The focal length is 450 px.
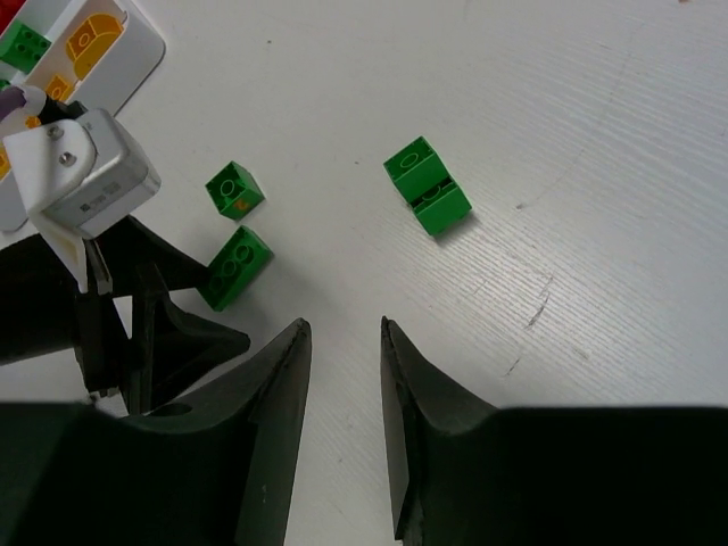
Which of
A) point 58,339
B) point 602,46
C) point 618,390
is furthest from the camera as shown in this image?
point 602,46

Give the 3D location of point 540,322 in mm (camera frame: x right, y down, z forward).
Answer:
(106, 26, 267)

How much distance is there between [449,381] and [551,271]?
204 mm

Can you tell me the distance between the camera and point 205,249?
375 mm

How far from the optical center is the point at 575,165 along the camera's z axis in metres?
0.275

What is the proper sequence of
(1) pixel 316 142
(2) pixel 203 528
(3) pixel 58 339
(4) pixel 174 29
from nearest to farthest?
(2) pixel 203 528 → (3) pixel 58 339 → (1) pixel 316 142 → (4) pixel 174 29

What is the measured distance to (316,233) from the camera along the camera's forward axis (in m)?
0.337

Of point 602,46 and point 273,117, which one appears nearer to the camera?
point 602,46

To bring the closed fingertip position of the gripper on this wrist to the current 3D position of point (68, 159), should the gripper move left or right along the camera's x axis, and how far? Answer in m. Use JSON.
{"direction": "left", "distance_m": 0.107}

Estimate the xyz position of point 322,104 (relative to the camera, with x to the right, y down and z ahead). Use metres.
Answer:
(-0.033, -0.140, 0.354)

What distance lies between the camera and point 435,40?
326mm

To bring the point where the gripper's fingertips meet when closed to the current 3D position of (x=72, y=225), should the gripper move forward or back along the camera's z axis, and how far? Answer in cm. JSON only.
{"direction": "forward", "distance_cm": 3.0}

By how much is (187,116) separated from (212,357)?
0.243 meters

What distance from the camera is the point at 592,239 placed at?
0.866 ft

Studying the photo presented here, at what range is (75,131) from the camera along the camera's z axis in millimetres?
173

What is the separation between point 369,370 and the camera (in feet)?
0.993

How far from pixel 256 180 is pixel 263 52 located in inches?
4.68

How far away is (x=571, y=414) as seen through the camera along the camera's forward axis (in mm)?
34

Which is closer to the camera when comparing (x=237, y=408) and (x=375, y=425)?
(x=237, y=408)

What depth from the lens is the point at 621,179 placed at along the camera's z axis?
0.865ft

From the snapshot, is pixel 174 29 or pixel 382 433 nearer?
pixel 382 433

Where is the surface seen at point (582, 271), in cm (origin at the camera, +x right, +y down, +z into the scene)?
(13.0, -0.5, 26.3)

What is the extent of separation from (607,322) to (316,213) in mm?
210

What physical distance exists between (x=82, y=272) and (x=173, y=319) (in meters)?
0.049

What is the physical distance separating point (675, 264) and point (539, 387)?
10.2cm

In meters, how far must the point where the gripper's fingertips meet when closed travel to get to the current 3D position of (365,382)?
0.162

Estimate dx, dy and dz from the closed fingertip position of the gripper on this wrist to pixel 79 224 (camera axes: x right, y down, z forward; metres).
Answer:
(-0.111, -0.039, 0.032)
